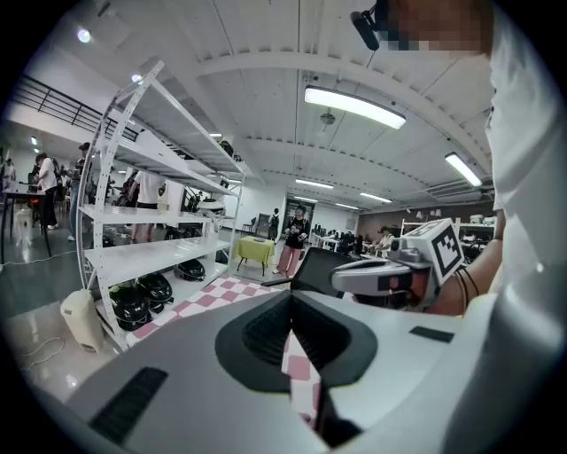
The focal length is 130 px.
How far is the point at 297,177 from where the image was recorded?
14.831 feet

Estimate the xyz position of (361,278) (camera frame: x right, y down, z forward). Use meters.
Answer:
(0.095, 0.066, 0.151)

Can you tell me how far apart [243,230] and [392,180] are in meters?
5.353

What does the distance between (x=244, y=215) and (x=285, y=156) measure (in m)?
2.904

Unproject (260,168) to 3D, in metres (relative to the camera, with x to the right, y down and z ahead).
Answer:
(-0.892, -2.012, 4.350)

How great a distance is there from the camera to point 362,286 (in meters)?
0.149

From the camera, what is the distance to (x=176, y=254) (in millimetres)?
1088

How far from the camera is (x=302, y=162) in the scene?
11.621 feet

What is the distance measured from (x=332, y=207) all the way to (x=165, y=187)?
5.577 meters

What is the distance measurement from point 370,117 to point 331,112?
2.296 feet

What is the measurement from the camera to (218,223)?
160.4cm

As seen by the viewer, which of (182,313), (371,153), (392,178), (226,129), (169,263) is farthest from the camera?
(392,178)

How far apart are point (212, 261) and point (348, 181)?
436.2 cm

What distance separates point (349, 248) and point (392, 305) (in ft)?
16.284

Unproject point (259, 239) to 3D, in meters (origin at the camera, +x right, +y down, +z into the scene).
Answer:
(-0.571, 0.283, 2.807)

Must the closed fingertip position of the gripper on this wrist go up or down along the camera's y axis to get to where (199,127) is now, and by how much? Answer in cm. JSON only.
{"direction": "up", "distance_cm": 94.3}

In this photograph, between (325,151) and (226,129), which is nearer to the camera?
(226,129)

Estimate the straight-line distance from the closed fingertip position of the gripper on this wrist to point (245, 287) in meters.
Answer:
0.674

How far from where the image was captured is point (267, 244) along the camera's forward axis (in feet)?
8.413

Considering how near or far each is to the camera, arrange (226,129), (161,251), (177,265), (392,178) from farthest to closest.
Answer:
(392,178), (226,129), (177,265), (161,251)

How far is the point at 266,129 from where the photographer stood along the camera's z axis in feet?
7.676

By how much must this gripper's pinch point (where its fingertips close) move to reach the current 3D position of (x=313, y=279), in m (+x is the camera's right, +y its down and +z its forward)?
(0.222, 0.397, 0.970)

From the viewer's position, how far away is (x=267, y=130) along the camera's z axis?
2.361 m

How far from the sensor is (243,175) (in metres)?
2.149

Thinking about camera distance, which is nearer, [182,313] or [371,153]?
[182,313]

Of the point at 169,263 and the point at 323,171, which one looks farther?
the point at 323,171

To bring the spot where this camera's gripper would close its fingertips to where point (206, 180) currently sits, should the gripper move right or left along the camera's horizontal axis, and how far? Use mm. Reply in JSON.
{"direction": "left", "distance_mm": 845}
